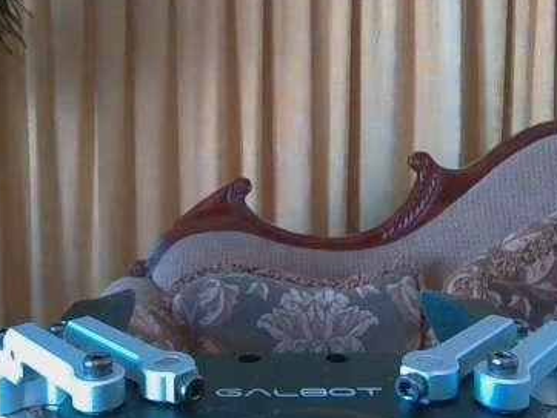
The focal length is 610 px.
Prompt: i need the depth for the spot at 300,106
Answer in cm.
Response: The spot at 300,106 has a depth from the camera of 236.0 centimetres.

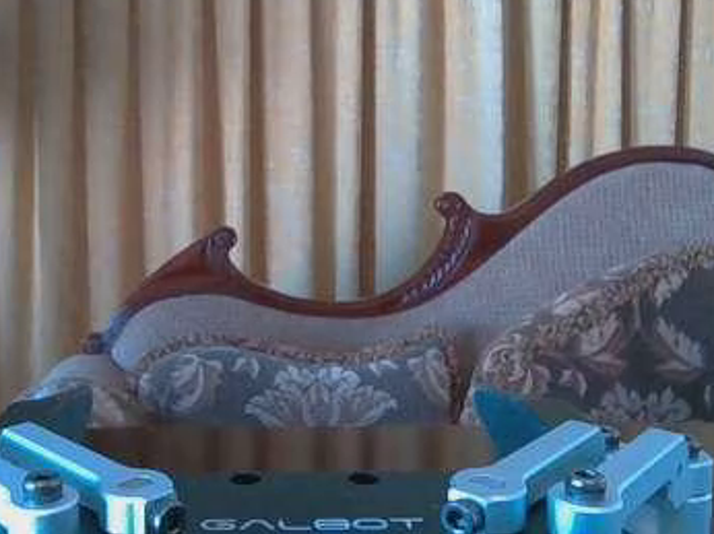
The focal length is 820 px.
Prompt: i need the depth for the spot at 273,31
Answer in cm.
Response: The spot at 273,31 has a depth from the camera of 241.9 centimetres.

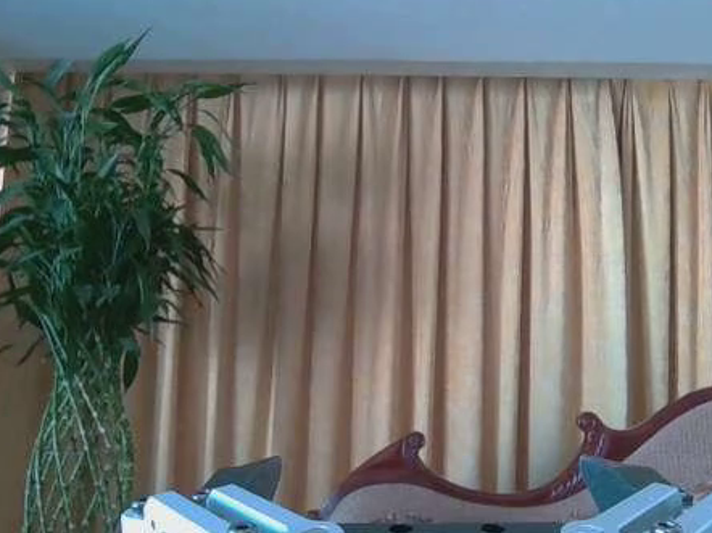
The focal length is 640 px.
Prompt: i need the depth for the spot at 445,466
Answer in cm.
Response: The spot at 445,466 has a depth from the camera of 248.8 centimetres.

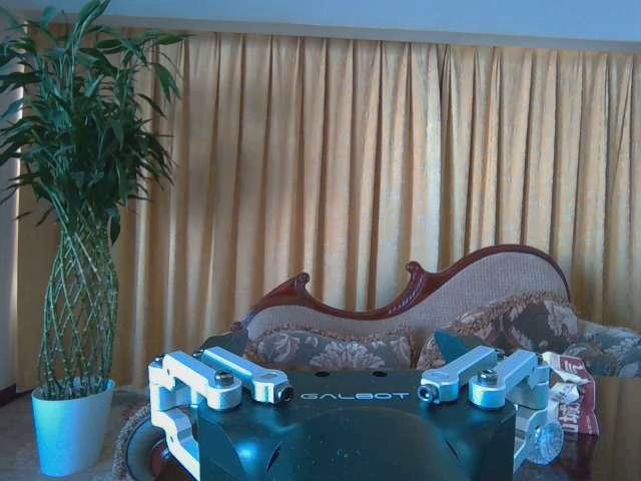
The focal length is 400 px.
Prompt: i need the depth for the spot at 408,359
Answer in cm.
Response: The spot at 408,359 has a depth from the camera of 173.2 centimetres.

